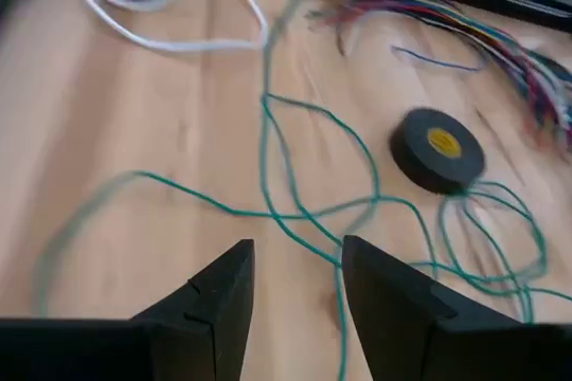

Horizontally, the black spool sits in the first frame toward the right.
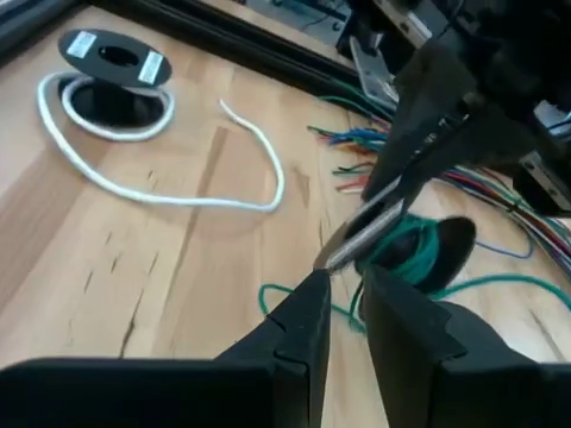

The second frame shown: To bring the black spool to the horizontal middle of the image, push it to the right.
